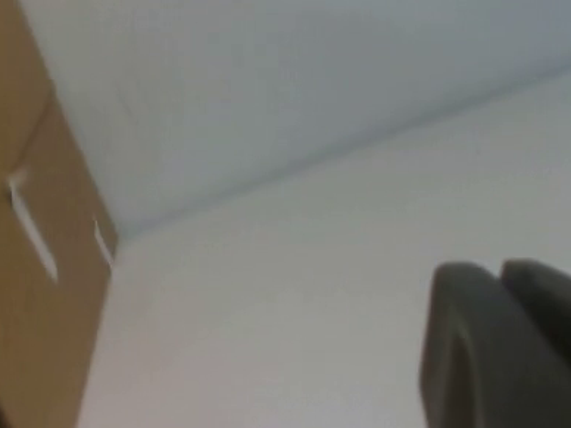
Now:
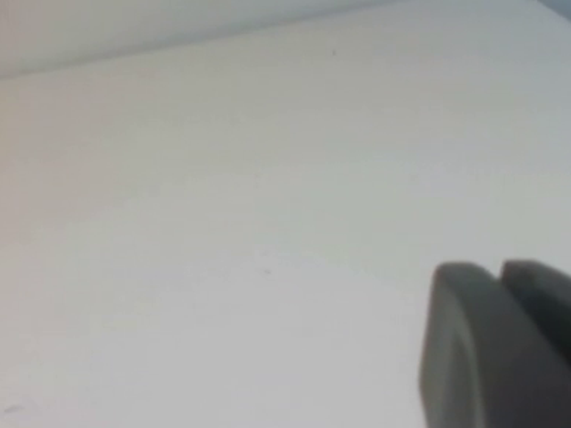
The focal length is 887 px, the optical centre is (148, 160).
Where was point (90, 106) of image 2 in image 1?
[242, 244]
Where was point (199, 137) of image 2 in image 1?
[355, 263]
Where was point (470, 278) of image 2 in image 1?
on the gripper
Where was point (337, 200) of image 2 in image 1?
hidden
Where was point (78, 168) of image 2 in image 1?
[239, 312]
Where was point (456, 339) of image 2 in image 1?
on the gripper
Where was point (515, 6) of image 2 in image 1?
out of view
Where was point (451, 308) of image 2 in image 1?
on the gripper
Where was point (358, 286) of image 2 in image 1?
hidden
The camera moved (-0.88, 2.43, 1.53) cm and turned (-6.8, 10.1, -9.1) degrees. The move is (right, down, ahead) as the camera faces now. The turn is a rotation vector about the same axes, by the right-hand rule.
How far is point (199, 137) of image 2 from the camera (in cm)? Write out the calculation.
In image 1: (355, 263)
Lens distortion: small
Without the rotation = (355, 263) rotated by (6.8, -10.1, 9.1) degrees = (185, 174)
Disparity in y = 174 − 137 = 37 px
Pixels from centre = 174 − 160 = 14 px
Depth = (focal length × move down − pixels from centre × move ahead) ÷ disparity = (887 × 2.43 − 14 × 1.53) ÷ 37 = (2155.41 − 21.42) ÷ 37 = 2133.99 ÷ 37 = 57.7 cm
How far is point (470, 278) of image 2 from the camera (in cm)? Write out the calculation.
In image 1: it moves with the camera, so can't triangulate
Estimated depth ≈ 10.4 cm
